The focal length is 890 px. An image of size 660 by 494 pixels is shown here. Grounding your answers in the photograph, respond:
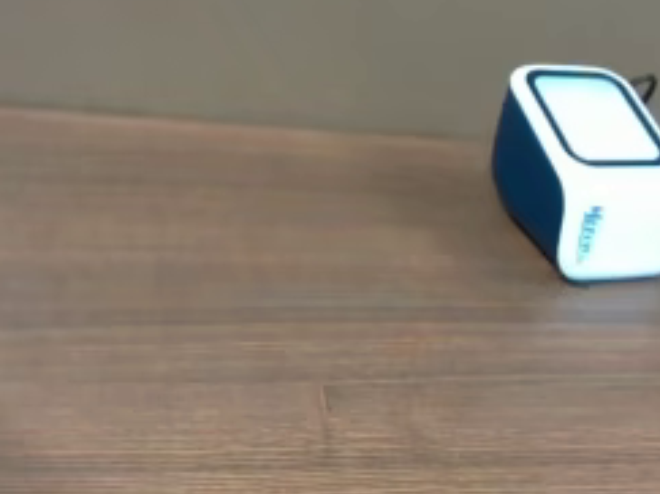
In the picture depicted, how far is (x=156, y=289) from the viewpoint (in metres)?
0.437

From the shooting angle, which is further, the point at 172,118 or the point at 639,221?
the point at 172,118

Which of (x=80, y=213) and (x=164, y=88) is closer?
(x=80, y=213)

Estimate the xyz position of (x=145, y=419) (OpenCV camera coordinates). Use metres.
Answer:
(-0.074, 0.069, 0.360)

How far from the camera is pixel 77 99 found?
0.604 m

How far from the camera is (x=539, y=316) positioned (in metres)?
0.462

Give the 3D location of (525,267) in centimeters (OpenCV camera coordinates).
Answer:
(11.3, 1.2, 50.2)

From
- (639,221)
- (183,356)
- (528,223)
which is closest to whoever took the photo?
(183,356)

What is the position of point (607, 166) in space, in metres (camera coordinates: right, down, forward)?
(0.154, -0.045, 0.483)

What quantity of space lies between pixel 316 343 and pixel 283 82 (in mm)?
255

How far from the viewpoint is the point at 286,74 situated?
0.612 metres

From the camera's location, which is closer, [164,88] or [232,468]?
[232,468]

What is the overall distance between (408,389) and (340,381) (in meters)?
0.031

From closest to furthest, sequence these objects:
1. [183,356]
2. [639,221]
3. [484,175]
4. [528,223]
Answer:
[183,356]
[639,221]
[528,223]
[484,175]

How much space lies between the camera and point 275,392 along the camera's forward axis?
1.262ft

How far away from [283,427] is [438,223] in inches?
8.20

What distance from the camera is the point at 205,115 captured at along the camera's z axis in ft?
2.035

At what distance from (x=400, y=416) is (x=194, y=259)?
0.486 feet

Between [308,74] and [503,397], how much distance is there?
30.1 centimetres

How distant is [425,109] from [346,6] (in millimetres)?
98

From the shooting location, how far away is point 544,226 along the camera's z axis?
50.2 centimetres

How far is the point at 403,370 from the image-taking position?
40.9 centimetres

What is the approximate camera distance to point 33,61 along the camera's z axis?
1.923 ft
